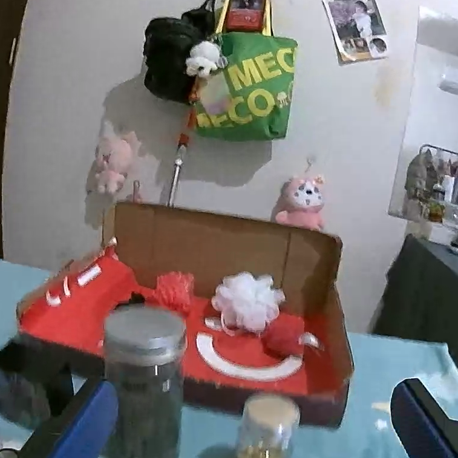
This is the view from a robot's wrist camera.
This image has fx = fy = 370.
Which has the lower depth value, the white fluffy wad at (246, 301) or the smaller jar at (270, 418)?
smaller jar

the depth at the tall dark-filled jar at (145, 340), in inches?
8.8

